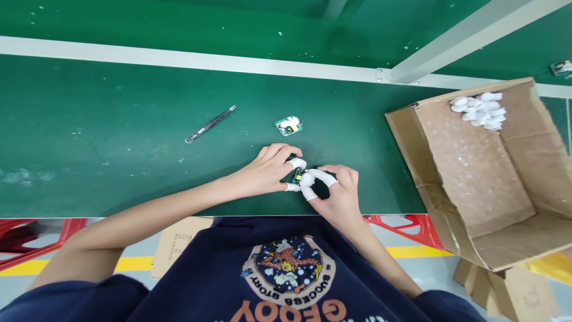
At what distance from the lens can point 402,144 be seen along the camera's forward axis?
336 millimetres

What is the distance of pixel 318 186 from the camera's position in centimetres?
31.3

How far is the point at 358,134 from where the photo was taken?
1.093ft

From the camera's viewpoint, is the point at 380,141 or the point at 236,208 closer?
the point at 236,208

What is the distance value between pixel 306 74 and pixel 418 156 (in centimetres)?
29.7

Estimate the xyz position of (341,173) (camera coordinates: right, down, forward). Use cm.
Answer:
(8.8, 2.5, 26.7)

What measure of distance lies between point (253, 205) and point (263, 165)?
0.108 m

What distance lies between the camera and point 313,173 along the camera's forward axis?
11.39 inches

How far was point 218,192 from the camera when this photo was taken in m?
0.246

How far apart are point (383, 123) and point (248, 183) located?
313 millimetres

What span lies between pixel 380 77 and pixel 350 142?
196mm

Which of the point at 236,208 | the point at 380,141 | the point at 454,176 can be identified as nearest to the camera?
the point at 236,208

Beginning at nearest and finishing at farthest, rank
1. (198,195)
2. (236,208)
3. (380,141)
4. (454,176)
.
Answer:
(198,195) → (236,208) → (380,141) → (454,176)

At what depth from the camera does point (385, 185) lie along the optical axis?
34.9 centimetres

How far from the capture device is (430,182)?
0.314 m

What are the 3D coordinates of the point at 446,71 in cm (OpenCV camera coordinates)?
(68.9, -51.3, 70.9)

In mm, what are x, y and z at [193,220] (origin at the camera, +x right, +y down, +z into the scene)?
(-487, 412, 849)

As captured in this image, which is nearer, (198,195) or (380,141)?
(198,195)

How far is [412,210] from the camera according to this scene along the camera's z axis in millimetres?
361

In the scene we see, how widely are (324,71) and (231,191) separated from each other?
350 mm

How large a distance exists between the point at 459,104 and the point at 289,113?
0.369 meters

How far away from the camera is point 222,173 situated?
29.1cm
